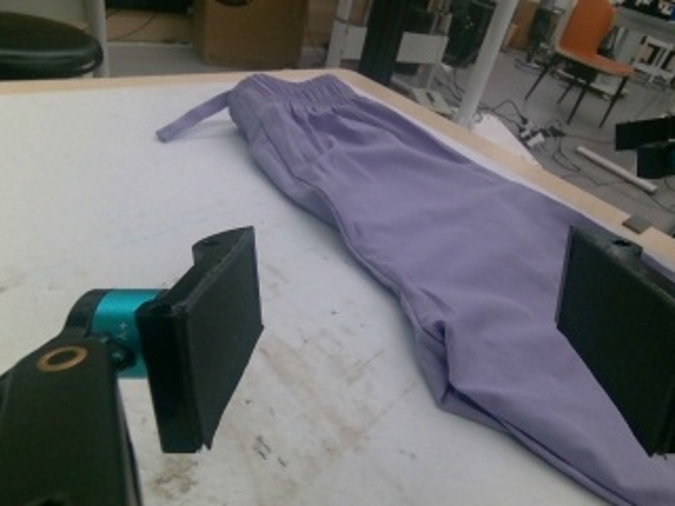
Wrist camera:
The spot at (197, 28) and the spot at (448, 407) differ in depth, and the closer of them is the spot at (448, 407).
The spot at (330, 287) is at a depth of 10.2 inches.
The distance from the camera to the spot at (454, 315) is 9.7 inches.
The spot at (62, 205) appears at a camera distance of 10.6 inches.
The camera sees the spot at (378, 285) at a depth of 10.6 inches.
